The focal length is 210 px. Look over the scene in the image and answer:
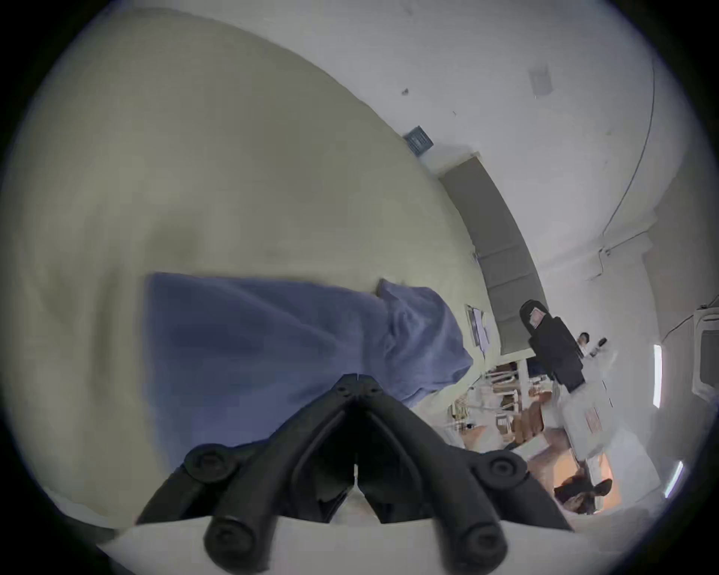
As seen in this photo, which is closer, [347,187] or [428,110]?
[347,187]

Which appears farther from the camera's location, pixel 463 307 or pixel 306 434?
pixel 463 307

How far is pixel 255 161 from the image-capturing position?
0.624ft

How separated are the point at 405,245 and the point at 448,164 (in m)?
1.143

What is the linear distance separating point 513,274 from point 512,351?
1.179 ft

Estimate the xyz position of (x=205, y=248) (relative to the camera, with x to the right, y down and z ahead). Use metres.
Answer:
(-0.120, -0.031, 0.135)

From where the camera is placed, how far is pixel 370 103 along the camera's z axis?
0.761 meters

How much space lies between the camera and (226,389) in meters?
0.114

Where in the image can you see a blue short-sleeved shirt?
(253,342)

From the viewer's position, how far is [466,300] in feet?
2.130

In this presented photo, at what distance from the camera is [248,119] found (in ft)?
0.633

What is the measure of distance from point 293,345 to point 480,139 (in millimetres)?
1495

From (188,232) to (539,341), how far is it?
36.5 cm

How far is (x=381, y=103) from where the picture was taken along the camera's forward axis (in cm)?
76.4

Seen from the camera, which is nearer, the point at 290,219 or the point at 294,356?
the point at 294,356

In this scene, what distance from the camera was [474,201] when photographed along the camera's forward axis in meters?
1.004

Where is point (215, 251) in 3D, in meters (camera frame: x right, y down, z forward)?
(-0.114, -0.029, 0.142)

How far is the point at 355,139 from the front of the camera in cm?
41.8
